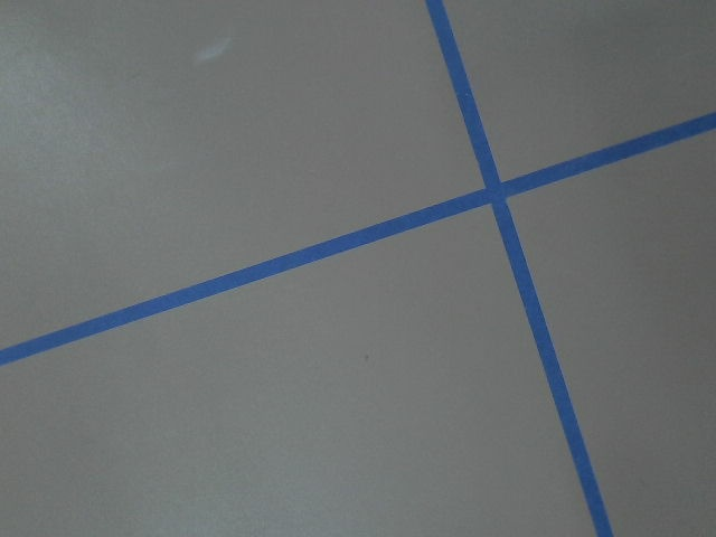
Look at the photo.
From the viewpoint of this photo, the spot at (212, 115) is 34 cm away.
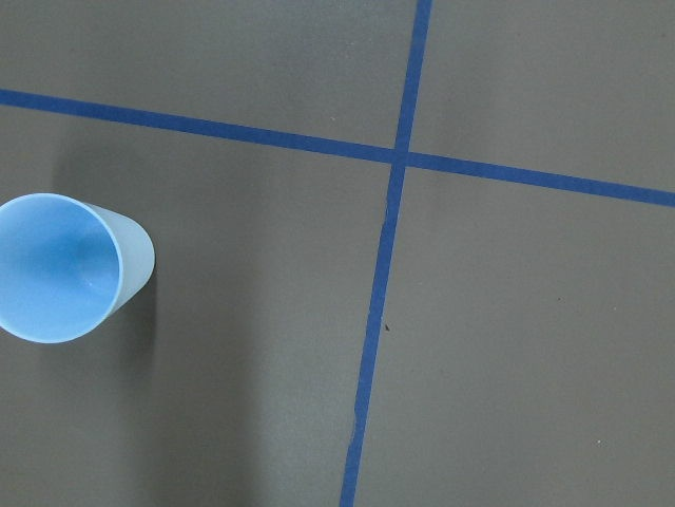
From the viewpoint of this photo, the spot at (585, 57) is 34 cm away.
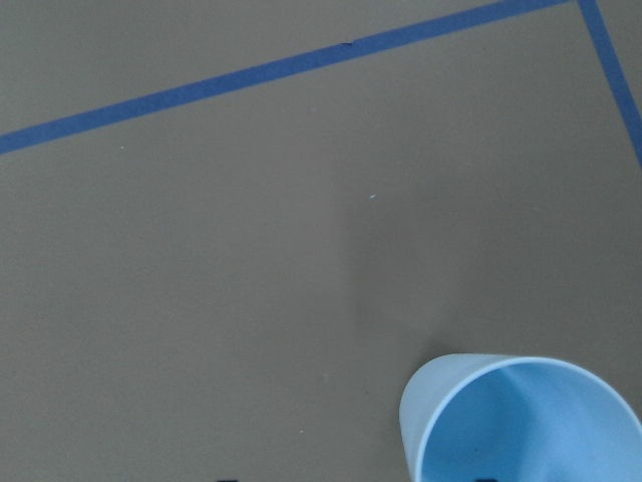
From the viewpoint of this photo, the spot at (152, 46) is 24 cm away.
